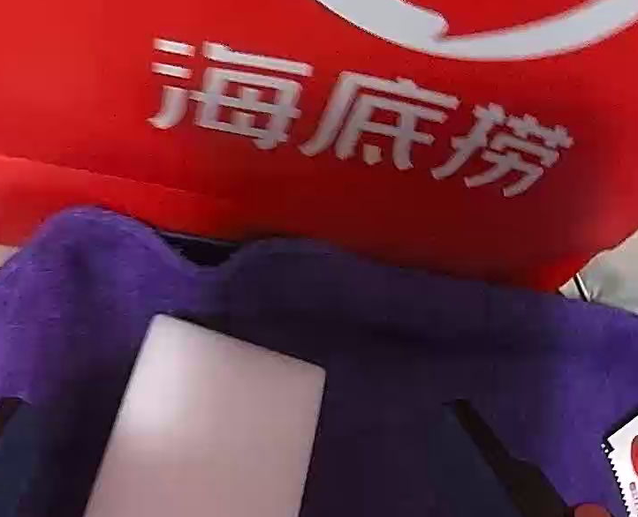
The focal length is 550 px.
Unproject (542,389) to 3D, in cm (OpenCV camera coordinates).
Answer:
(9.1, 5.2, 20.2)

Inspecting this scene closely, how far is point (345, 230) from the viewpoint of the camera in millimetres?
153

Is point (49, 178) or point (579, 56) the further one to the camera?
point (49, 178)

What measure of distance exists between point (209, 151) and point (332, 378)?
0.289 feet

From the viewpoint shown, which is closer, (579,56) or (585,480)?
(579,56)

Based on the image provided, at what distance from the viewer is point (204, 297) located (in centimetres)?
14.6

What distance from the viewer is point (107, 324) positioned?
136 millimetres

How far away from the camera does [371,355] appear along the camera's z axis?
7.12 inches

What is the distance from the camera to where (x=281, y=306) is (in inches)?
6.25

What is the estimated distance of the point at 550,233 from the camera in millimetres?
157

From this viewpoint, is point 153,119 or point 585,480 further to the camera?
point 585,480

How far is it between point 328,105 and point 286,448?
0.273ft

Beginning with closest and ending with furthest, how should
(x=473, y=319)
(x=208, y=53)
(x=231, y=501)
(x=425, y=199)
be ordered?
(x=208, y=53)
(x=231, y=501)
(x=425, y=199)
(x=473, y=319)

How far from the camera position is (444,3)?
87 mm

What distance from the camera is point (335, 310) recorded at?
0.165 m

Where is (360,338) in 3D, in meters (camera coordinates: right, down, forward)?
(0.014, 0.026, 0.177)

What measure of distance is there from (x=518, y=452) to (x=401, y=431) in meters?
0.052

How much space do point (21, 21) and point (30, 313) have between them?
0.247 ft

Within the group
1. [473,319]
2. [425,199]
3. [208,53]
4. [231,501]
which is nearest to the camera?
[208,53]

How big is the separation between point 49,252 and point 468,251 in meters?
0.123

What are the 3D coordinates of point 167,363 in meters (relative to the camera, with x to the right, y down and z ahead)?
(-0.037, 0.026, 0.128)

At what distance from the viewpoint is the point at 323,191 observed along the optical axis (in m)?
0.138

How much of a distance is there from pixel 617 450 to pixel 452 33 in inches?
7.70
